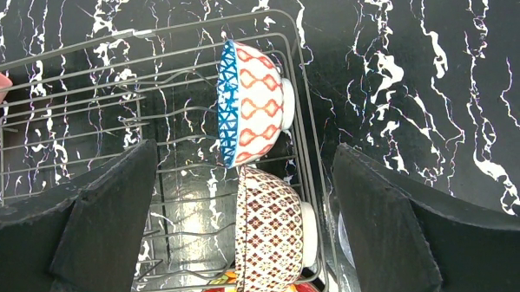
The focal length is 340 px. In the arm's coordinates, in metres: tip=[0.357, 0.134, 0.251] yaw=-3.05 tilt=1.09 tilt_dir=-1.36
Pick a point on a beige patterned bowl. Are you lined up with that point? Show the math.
Beige patterned bowl: pixel (273, 250)
Spot straight below the gripper: (290, 167)
Gap right in the image: about -0.003 m
Gap up in the image: about -0.064 m
Image right, in the arm's axes = (cos(yaw), sin(yaw)) = (cos(-3.05), sin(-3.05)) = (-0.996, -0.091)
Image up, in the arm's axes = (-sin(yaw), cos(yaw)) = (0.091, -0.996)
Move = gap right * image right + gap up * image up = -0.003 * (-0.996, -0.091) + (-0.064) * (0.091, -0.996) = (-0.003, 0.064) m
New position = tip + move = (0.357, 0.134) + (-0.003, 0.064) = (0.354, 0.198) m
Length of the move = sqrt((-0.003)^2 + 0.064^2) = 0.064 m
Lined up (within 0.02 m)? 0.064 >= 0.02, so no
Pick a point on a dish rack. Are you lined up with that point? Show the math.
Dish rack: pixel (67, 119)
Spot straight below the gripper: (290, 167)
Gap right in the image: about -0.286 m
Gap up in the image: about 0.064 m
Image right, in the arm's axes = (cos(yaw), sin(yaw)) = (cos(-3.05), sin(-3.05)) = (-0.996, -0.091)
Image up, in the arm's axes = (-sin(yaw), cos(yaw)) = (0.091, -0.996)
Move = gap right * image right + gap up * image up = -0.286 * (-0.996, -0.091) + 0.064 * (0.091, -0.996) = (0.291, -0.038) m
New position = tip + move = (0.357, 0.134) + (0.291, -0.038) = (0.648, 0.096) m
Length of the move = sqrt(0.291^2 + (-0.038)^2) = 0.293 m
Lined up (within 0.02 m)? 0.293 >= 0.02, so no
